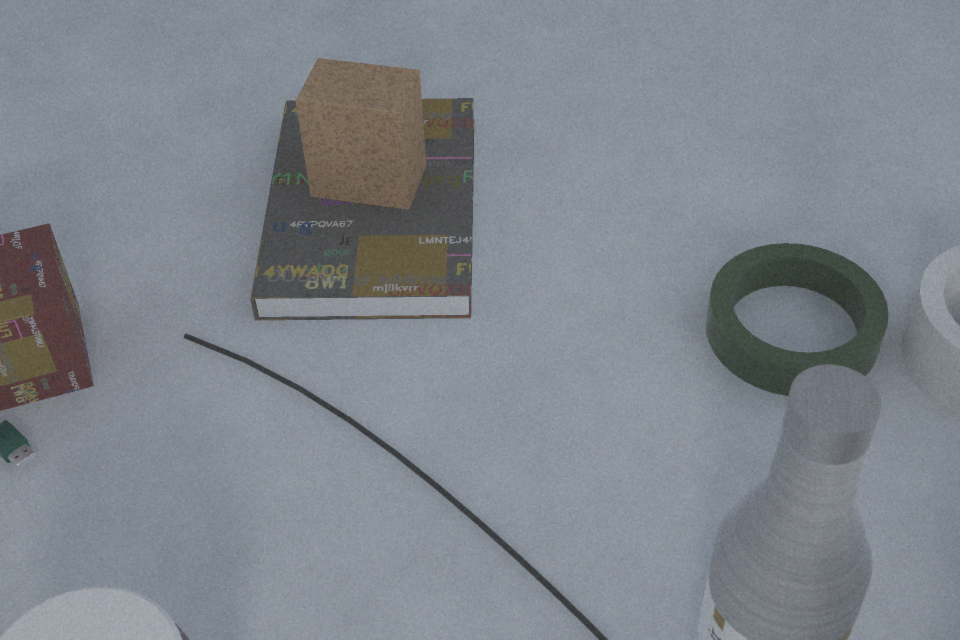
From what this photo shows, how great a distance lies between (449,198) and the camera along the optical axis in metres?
0.826

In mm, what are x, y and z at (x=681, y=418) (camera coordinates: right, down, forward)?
(112, 55, 724)

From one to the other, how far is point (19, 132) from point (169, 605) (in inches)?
16.42

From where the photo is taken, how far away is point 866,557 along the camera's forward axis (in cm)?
48.6

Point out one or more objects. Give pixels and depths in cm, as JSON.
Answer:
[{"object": "bottle", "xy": [799, 523], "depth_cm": 46.2}, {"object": "box", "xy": [362, 132], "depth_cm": 78.0}]

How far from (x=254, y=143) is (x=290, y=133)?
3.8 centimetres

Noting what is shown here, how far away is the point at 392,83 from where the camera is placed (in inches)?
30.80

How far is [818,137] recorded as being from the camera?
0.890 m

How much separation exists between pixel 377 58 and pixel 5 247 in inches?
13.29

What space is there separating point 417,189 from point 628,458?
0.236 m

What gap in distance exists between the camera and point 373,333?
30.48 inches

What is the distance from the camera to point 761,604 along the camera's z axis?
19.03 inches

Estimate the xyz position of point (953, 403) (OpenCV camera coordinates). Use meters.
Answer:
(0.261, 0.046, 0.716)

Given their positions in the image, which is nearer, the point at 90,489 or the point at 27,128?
the point at 90,489

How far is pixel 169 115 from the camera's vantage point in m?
0.924

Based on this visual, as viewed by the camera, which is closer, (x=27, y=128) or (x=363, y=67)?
(x=363, y=67)

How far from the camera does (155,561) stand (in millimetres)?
668

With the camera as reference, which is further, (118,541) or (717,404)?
(717,404)
